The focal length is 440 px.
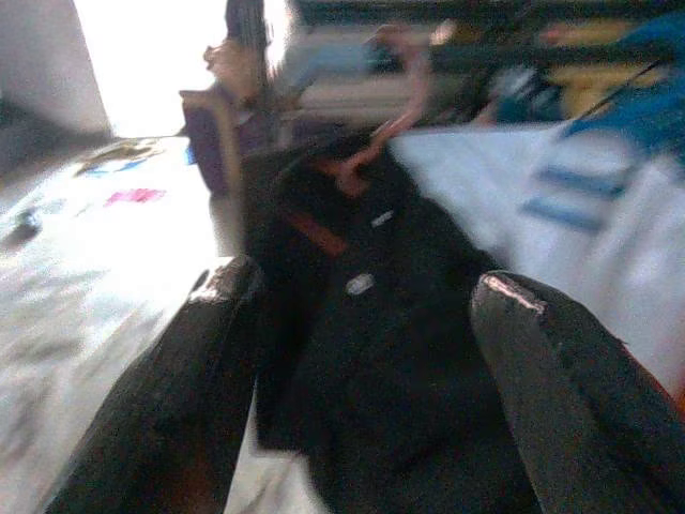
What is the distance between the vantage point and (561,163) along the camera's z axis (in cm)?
40.6

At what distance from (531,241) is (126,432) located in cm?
43.9

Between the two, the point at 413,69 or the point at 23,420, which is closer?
the point at 413,69

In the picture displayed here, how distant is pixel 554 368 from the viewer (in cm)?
6.8

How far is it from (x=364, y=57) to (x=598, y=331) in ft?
0.865

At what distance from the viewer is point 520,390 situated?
0.265ft

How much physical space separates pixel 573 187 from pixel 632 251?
76 mm

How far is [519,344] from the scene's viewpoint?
0.081 m

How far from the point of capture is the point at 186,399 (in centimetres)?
6.0

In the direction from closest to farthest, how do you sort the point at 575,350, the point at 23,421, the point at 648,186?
the point at 575,350, the point at 648,186, the point at 23,421

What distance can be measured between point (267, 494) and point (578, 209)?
78.4cm

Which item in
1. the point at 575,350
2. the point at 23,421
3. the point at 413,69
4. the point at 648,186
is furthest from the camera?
the point at 23,421

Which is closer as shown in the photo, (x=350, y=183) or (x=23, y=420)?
(x=350, y=183)

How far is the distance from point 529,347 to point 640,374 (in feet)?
0.057

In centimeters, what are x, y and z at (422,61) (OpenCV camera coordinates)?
(5.1, -12.9, 28.7)

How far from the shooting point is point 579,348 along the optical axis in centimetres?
6.7

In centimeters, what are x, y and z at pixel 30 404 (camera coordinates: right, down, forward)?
(-74.2, 34.8, 101.8)

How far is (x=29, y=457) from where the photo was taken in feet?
2.974

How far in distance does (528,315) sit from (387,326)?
279mm

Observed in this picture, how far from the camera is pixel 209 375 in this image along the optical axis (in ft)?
0.208

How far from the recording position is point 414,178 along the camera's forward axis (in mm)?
338

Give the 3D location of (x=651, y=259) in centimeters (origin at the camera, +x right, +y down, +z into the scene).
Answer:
(26.0, 0.3, 36.7)
